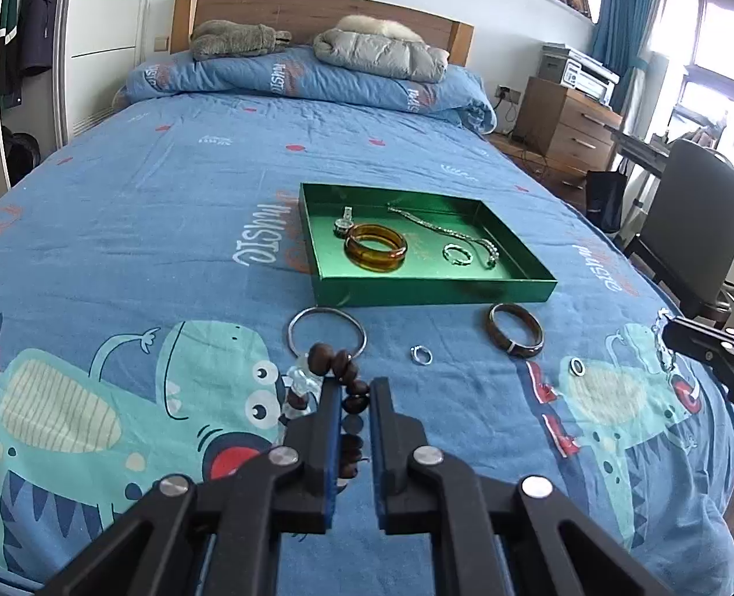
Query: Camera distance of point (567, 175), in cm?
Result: 171.8 cm from the camera.
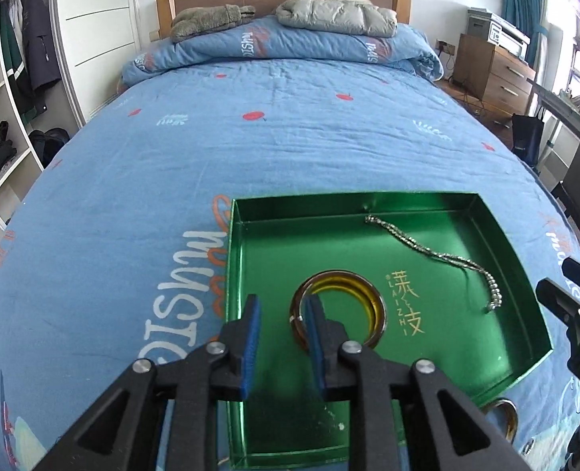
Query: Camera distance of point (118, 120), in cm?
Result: 50.0 cm from the camera.
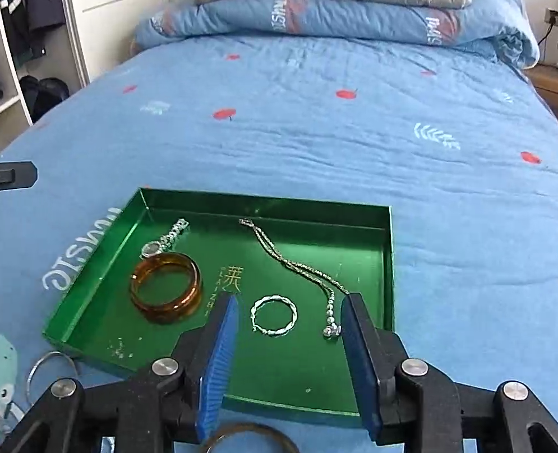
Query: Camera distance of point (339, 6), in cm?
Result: 100.5 cm from the camera.
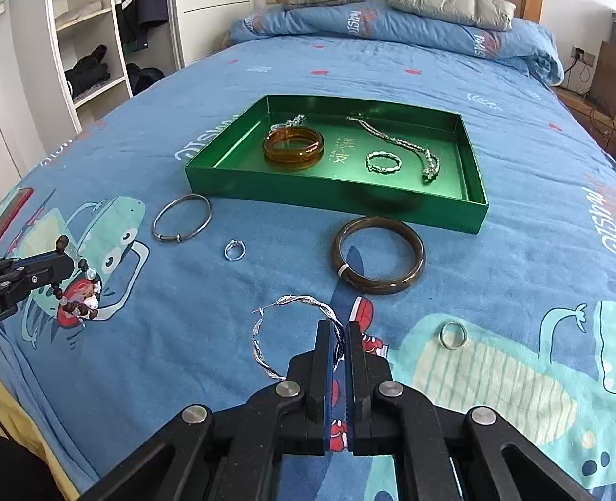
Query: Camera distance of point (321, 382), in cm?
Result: 8.1 cm from the camera.
